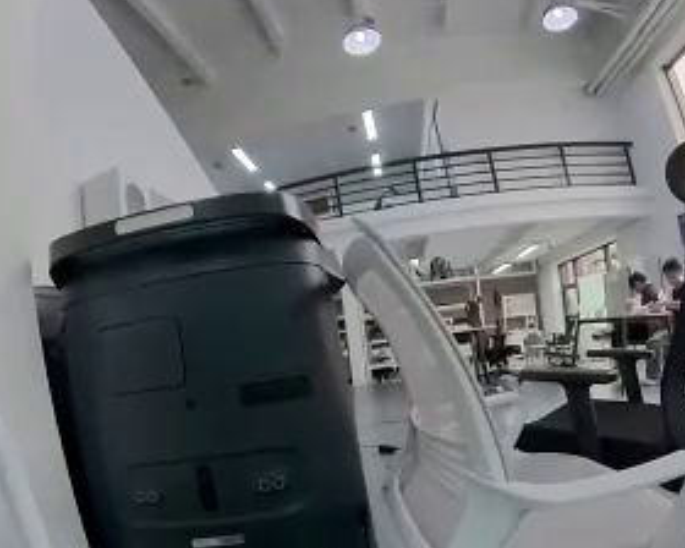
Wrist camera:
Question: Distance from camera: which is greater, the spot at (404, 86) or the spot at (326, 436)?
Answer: The spot at (404, 86).

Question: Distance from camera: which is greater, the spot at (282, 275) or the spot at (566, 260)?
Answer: The spot at (566, 260).

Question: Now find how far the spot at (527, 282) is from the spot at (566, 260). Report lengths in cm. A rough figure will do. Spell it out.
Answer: Seventy-two centimetres.

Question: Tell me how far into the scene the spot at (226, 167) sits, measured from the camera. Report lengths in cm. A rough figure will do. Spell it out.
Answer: Five hundred eighty-five centimetres.

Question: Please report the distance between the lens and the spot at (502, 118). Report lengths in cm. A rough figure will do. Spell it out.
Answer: Five hundred seventy-one centimetres.

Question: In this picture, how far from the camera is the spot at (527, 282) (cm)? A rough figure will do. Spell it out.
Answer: Six hundred seven centimetres.

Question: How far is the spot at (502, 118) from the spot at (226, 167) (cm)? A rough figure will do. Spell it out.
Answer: Four hundred twenty-three centimetres.

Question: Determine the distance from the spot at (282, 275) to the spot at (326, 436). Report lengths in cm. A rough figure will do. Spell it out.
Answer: Twenty-nine centimetres.

